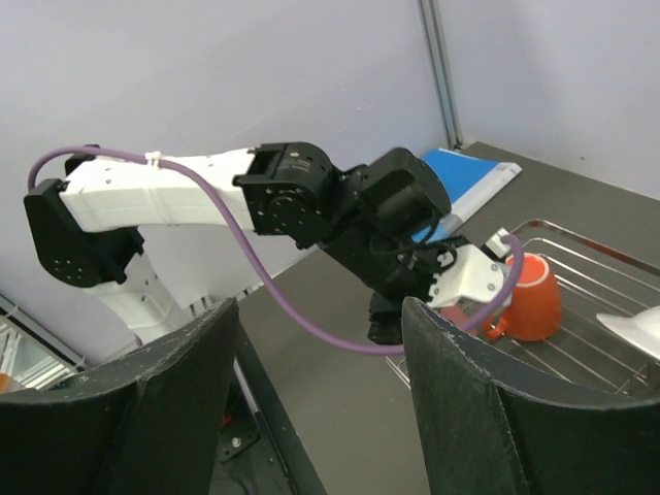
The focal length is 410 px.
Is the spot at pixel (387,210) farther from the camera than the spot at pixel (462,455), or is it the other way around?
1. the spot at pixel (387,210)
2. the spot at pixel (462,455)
1. the spot at pixel (387,210)
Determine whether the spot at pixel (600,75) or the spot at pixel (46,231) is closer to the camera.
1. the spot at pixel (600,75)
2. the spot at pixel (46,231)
2. the spot at pixel (46,231)
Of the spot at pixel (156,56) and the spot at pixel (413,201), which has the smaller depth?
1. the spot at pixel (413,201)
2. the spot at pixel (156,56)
1. the spot at pixel (413,201)
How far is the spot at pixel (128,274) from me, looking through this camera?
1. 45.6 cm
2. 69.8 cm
1. 45.6 cm
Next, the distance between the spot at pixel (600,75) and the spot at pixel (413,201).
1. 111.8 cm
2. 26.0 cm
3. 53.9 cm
3. 53.9 cm
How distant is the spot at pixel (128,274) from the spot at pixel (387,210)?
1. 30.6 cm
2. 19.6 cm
1. 30.6 cm
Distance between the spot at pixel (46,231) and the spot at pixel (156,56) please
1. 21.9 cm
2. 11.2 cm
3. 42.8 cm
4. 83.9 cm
3. 42.8 cm
